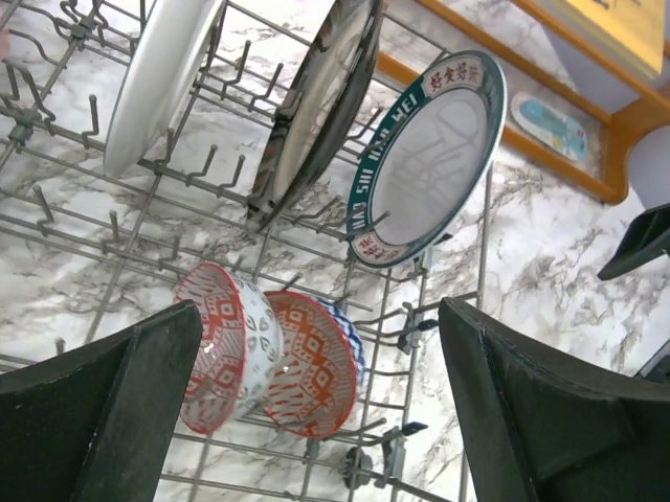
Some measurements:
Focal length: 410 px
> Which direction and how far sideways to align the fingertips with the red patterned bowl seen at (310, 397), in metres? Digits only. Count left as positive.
+0.015
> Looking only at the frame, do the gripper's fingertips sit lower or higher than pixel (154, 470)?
higher
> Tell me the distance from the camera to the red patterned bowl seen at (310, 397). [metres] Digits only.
0.322
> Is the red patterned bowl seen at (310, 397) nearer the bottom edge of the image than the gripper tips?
yes
